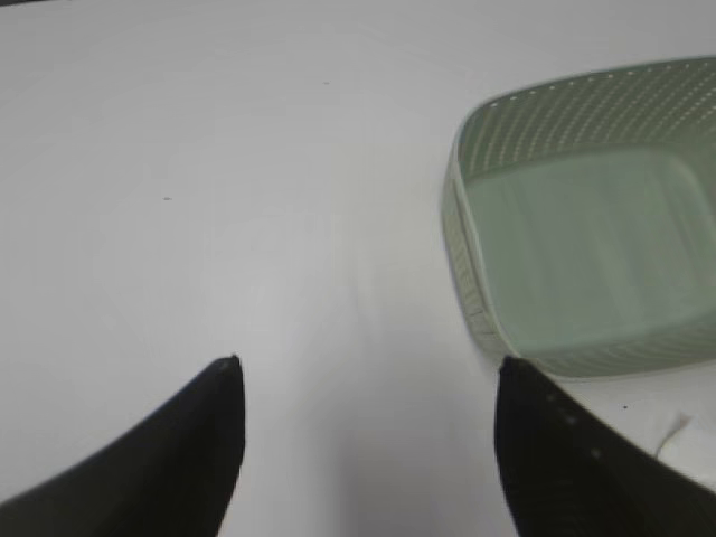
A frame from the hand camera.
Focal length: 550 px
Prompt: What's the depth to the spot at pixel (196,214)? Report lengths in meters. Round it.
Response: About 0.34 meters.

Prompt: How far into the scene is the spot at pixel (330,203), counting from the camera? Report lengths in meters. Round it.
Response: About 0.35 meters.

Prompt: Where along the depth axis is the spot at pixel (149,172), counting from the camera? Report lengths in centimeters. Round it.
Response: About 35 centimeters.

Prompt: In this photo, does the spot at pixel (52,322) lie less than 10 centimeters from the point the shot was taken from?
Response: No.

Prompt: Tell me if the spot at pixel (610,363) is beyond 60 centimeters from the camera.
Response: No.

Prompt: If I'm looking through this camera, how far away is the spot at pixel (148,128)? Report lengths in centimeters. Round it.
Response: About 35 centimeters.

